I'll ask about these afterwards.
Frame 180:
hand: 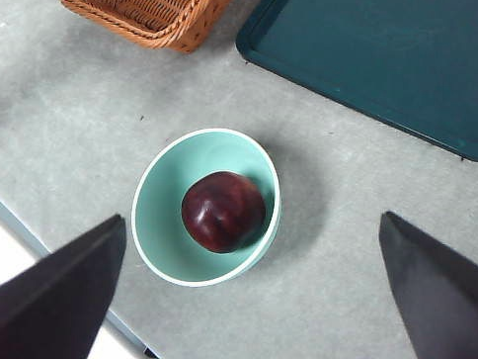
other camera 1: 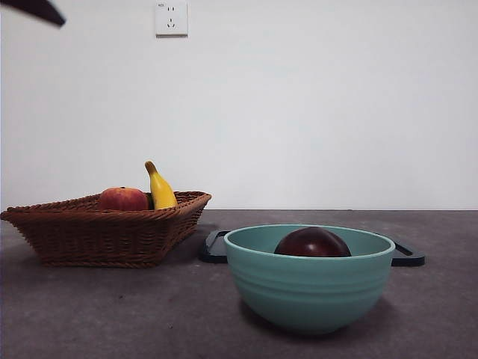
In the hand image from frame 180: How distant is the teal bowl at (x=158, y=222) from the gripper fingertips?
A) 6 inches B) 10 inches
B
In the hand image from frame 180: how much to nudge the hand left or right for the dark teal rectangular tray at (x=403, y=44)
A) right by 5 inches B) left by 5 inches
A
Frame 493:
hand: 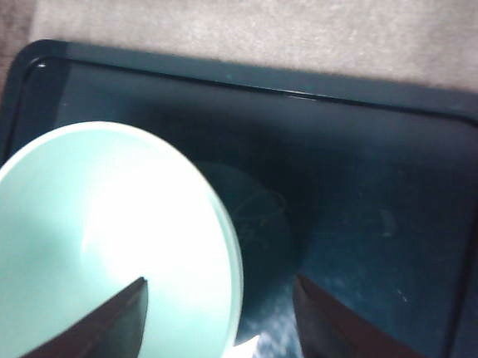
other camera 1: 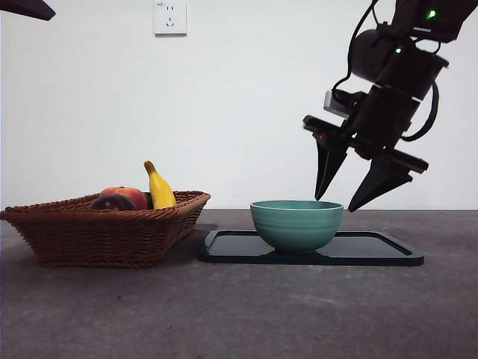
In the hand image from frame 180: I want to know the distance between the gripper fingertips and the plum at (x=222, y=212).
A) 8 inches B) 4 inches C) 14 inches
A
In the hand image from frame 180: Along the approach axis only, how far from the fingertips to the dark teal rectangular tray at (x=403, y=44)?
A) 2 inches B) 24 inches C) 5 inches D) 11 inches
D
